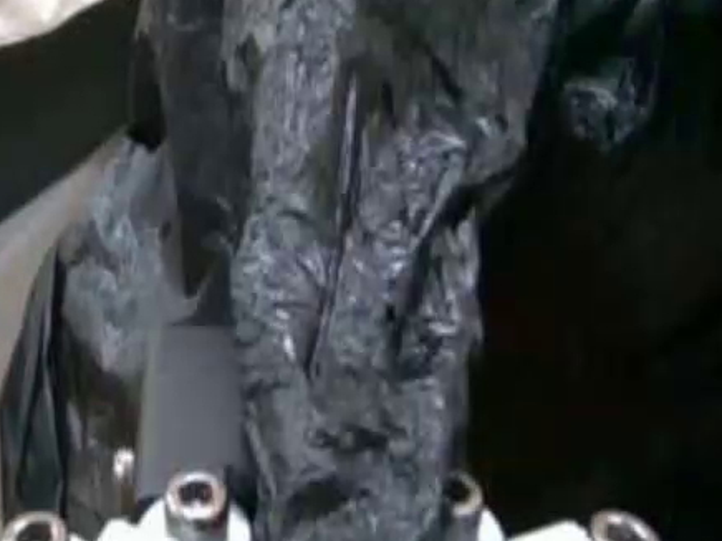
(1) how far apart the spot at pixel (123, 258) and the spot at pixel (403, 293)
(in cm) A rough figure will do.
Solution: About 6 centimeters
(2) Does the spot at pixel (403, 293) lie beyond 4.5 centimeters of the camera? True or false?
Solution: True
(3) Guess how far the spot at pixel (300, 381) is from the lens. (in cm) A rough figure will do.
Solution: About 10 centimeters
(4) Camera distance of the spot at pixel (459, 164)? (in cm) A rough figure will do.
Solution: About 11 centimeters
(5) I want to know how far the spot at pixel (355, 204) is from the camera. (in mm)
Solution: About 106 millimeters
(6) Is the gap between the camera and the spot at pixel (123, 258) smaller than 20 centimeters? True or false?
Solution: True
